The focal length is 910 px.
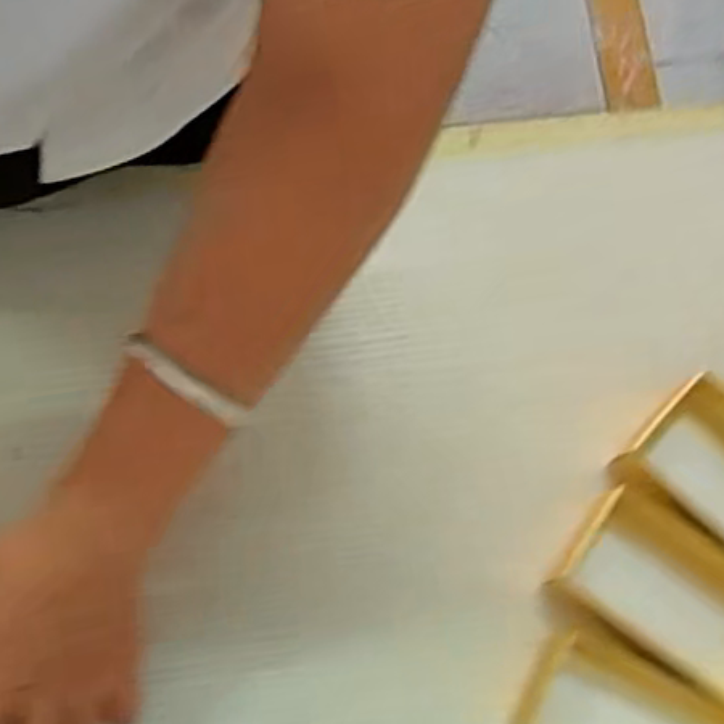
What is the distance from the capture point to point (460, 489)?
478 mm

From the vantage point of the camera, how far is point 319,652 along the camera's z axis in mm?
436

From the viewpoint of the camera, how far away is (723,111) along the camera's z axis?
0.58 m

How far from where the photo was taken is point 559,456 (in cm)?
49.5

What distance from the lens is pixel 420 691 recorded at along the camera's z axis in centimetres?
43.6

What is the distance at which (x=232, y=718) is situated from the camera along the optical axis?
0.42 m

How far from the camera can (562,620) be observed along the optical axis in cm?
44.8

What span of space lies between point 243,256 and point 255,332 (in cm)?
2.6

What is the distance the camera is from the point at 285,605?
0.44 metres

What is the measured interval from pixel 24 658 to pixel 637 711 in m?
0.28

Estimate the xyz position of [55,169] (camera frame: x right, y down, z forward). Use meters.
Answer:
(-0.139, -0.084, 0.407)

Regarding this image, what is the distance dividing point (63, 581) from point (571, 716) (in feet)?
0.82

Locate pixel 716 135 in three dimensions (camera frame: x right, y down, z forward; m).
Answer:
(0.189, -0.118, 0.565)

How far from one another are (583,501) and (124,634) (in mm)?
245

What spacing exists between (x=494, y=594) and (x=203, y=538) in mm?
147

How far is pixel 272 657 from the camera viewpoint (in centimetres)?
43.2

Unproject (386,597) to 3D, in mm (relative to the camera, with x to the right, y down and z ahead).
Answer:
(11, 120, 450)

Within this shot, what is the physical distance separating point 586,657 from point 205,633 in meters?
0.18
